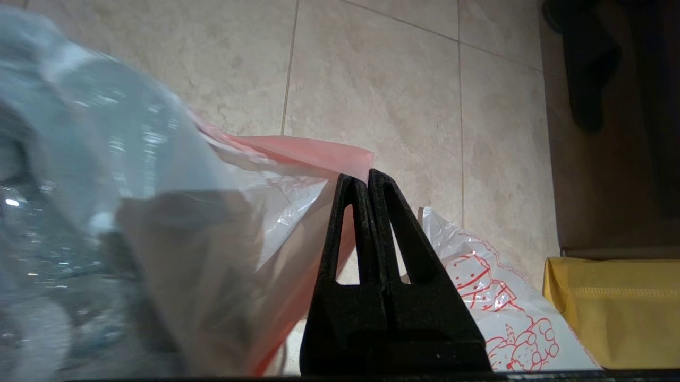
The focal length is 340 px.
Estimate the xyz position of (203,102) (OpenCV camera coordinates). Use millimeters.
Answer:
(-192, -124, 471)

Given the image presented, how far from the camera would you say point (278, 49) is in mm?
536

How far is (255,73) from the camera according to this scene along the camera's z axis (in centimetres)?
51.2

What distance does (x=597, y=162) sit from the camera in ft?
2.515

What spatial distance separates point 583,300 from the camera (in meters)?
0.538

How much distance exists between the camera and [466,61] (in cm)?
70.5

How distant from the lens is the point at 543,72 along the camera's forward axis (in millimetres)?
791

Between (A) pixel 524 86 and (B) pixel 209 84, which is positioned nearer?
(B) pixel 209 84

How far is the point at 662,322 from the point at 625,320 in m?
0.045

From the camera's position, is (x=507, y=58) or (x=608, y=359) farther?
(x=507, y=58)

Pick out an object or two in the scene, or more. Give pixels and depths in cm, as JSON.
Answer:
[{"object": "yellow bag", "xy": [611, 307], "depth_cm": 49.7}]

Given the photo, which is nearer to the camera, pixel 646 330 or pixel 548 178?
pixel 646 330

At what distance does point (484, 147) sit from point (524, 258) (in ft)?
0.718

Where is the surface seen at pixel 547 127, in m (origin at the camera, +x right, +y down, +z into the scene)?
(0.453, -0.142, 0.742)

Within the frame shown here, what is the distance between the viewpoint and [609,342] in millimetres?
509

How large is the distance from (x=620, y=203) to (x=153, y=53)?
0.961m

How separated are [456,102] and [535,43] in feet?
1.111

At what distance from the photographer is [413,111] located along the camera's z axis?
616 mm
